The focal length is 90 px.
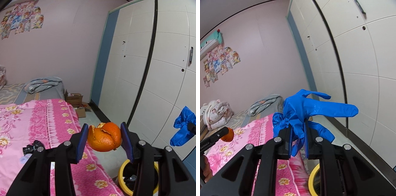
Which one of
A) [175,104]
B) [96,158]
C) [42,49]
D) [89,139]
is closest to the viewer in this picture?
[89,139]

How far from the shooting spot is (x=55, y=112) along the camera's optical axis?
633mm

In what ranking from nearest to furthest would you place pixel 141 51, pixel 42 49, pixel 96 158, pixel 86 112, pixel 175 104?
1. pixel 96 158
2. pixel 175 104
3. pixel 141 51
4. pixel 42 49
5. pixel 86 112

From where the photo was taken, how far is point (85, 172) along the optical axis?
28.6cm

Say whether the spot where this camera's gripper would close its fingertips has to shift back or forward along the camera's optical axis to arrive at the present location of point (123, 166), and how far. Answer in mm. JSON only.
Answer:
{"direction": "forward", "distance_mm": 240}

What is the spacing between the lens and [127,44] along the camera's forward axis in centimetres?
99.6

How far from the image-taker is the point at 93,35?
146.8 centimetres

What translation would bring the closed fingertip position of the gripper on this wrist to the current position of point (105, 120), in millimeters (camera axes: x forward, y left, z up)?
(1357, -115, -325)

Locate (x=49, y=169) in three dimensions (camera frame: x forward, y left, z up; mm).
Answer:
(56, 45, -62)

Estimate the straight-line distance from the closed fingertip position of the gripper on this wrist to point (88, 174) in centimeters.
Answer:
30.9

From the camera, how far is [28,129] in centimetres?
41.5

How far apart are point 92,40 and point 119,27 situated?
0.602 meters

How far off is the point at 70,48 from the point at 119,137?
1707 mm

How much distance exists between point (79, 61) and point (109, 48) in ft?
1.972

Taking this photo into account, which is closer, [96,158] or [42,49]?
[96,158]

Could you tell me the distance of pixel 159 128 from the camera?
659 millimetres

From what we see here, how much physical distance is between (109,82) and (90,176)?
1.245 metres

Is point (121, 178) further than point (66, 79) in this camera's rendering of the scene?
No

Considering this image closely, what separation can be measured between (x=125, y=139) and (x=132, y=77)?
98.3 cm

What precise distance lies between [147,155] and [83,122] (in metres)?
1.538

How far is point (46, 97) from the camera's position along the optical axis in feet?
3.081

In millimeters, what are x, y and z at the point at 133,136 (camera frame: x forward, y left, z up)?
(85, -37, -40)

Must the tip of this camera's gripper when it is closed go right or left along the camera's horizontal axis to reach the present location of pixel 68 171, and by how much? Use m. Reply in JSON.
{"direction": "left", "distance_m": 0.030}

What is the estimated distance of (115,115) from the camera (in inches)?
49.20

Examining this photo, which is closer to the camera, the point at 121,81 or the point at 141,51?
the point at 141,51

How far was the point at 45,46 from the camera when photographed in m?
1.222

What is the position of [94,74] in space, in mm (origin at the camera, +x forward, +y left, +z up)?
(1811, 62, 471)
